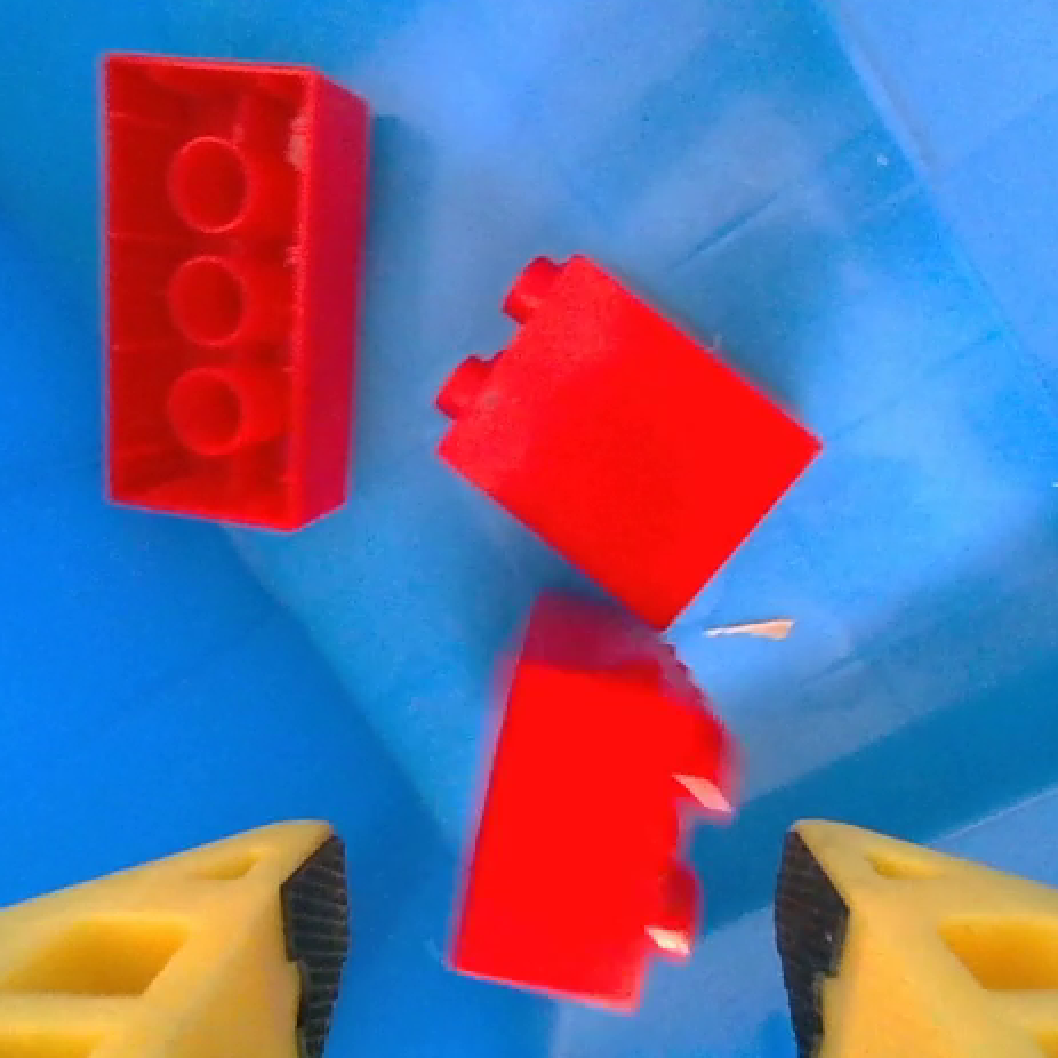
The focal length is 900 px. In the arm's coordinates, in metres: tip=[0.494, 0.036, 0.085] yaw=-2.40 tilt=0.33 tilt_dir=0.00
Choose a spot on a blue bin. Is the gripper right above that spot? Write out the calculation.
Blue bin: at (967, 218)
Where the gripper would land: (571, 835)
Offset right in the picture ≈ 0.044 m
Offset up in the picture ≈ 0.069 m
Picture right, in the arm's axes = (cos(yaw), sin(yaw)) = (cos(-2.40), sin(-2.40)) = (-0.737, -0.675)
Picture up, in the arm's axes = (-sin(yaw), cos(yaw)) = (0.675, -0.737)
Move = offset right * picture right + offset up * picture up = 0.044 * (-0.737, -0.675) + 0.069 * (0.675, -0.737) = (0.014, -0.081) m
Target = tip + move = (0.494, 0.036) + (0.014, -0.081) = (0.508, -0.045) m
Length of the move = sqrt(0.014^2 + (-0.081)^2) = 0.082 m
Lined up (within 0.02 m)? 0.082 >= 0.02, so no
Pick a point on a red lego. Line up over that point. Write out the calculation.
Red lego: at (236, 161)
Where the gripper would land: (571, 835)
Offset right in the picture ≈ -0.056 m
Offset up in the picture ≈ 0.078 m
Picture right, in the arm's axes = (cos(yaw), sin(yaw)) = (cos(-2.40), sin(-2.40)) = (-0.737, -0.675)
Picture up, in the arm's axes = (-sin(yaw), cos(yaw)) = (0.675, -0.737)
Move = offset right * picture right + offset up * picture up = -0.056 * (-0.737, -0.675) + 0.078 * (0.675, -0.737) = (0.094, -0.020) m
Target = tip + move = (0.494, 0.036) + (0.094, -0.020) = (0.588, 0.016) m
Length of the move = sqrt(0.094^2 + (-0.020)^2) = 0.096 m
Already lined up (within 0.02 m)? 0.096 >= 0.02, so no
